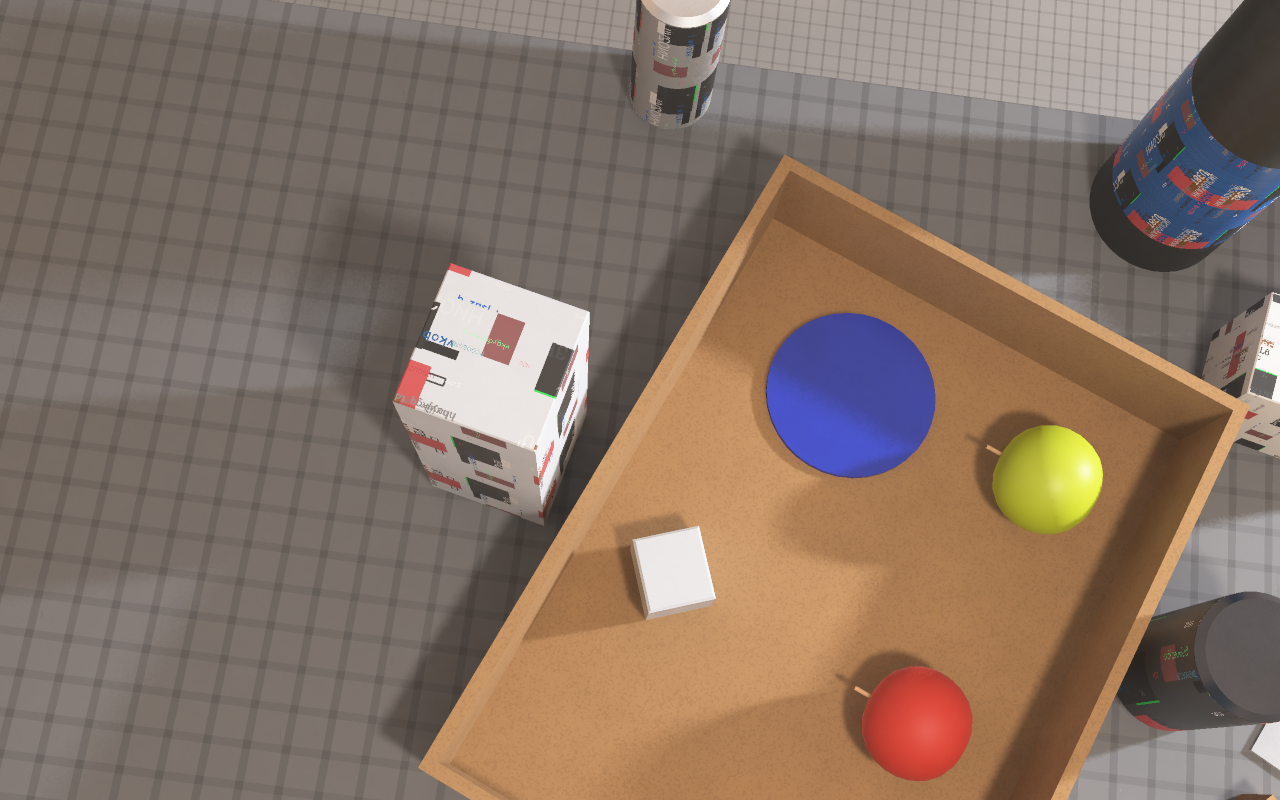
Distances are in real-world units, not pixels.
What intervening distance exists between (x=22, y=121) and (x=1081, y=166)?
2.222 ft

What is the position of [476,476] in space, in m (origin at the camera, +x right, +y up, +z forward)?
(-0.088, -0.041, 0.752)

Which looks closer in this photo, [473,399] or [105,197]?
[473,399]

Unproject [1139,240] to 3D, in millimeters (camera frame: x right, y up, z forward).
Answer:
(308, 98, 861)

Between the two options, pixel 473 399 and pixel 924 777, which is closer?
pixel 473 399

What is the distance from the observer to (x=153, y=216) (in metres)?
0.868

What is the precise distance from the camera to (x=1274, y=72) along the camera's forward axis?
2.221ft

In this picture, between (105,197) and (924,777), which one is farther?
(105,197)

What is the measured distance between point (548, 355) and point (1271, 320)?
43.0 cm

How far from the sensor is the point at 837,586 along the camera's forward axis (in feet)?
2.702

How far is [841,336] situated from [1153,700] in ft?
0.901

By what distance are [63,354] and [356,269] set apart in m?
0.182

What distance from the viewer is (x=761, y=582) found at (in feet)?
2.697

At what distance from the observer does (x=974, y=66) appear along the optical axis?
1792mm

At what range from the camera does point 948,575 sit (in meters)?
0.828

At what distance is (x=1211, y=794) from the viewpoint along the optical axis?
0.804 m

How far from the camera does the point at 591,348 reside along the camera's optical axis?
859 millimetres
